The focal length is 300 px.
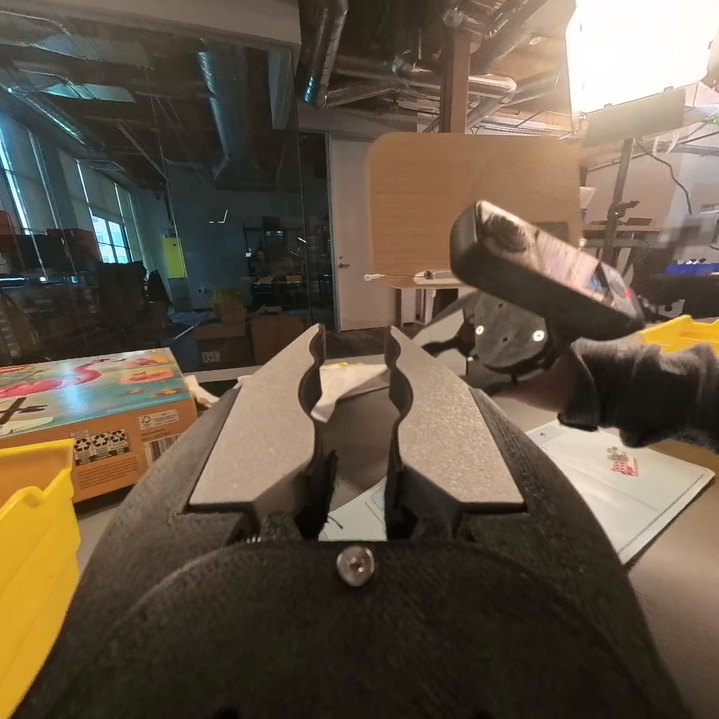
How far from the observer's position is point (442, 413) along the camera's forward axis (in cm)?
8.6

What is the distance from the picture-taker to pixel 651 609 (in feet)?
0.530

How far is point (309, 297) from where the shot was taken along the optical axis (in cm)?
433.0

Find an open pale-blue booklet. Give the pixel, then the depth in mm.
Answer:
[607,478], 259 mm

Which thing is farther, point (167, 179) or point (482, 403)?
point (167, 179)

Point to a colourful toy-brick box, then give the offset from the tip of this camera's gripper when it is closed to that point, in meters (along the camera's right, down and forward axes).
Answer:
(89, 389), offset (-0.267, 0.045, 0.146)

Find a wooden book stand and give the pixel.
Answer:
(428, 202)

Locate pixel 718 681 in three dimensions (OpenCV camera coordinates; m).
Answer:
(0.158, 0.142, 0.133)

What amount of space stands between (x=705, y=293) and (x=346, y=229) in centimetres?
380.5

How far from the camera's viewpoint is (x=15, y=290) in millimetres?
2862

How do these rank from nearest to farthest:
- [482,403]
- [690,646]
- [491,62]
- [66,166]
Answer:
[482,403]
[690,646]
[491,62]
[66,166]

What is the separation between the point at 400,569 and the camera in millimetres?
50

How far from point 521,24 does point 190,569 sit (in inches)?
141.75

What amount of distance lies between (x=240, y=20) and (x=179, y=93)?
1.861 meters

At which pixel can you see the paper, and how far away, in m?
(342,385), 0.405 m

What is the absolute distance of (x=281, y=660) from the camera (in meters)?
0.041

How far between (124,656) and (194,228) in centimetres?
550.2

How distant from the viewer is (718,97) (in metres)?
3.812

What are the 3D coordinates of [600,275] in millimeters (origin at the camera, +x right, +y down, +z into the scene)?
(136, -47, 170)

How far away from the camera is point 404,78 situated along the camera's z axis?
2.695 meters

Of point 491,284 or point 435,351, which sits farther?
point 435,351
